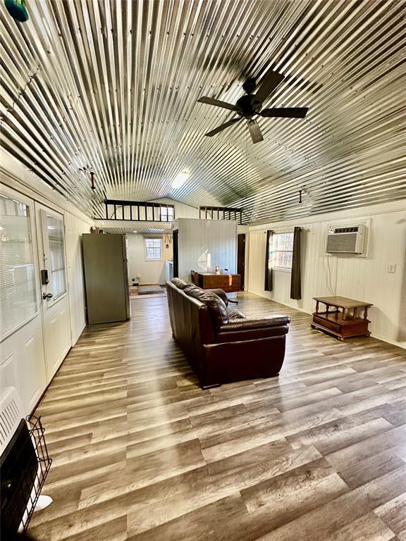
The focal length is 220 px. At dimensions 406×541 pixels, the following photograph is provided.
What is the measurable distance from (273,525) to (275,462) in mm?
390

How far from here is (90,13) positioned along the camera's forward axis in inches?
57.0

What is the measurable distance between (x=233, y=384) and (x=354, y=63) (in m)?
3.42

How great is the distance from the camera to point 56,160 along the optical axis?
2.52 m

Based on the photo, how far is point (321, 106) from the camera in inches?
105

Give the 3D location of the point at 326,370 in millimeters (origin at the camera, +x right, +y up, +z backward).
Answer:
(1542, -1252, -2770)

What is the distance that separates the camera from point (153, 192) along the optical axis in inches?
296

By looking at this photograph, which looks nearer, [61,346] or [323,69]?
[323,69]

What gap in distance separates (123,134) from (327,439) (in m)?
4.19

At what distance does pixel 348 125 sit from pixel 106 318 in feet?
16.7

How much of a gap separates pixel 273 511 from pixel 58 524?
1.19 m

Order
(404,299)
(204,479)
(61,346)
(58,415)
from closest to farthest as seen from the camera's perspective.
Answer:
(204,479) → (58,415) → (61,346) → (404,299)

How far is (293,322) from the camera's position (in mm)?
4602

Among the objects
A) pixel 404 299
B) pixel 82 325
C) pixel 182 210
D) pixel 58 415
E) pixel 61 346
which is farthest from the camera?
pixel 182 210

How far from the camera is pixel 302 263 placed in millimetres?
5488

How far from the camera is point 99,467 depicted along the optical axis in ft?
4.99

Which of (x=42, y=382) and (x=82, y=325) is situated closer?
(x=42, y=382)

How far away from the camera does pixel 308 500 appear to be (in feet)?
4.33

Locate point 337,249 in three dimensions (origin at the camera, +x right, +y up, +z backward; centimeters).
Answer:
(266, 43, -441)

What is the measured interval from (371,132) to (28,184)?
12.7 ft

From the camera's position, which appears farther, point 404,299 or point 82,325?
point 82,325

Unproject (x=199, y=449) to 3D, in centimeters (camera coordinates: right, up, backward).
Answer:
(-2, -134, -166)

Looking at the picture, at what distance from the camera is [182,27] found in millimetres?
1728
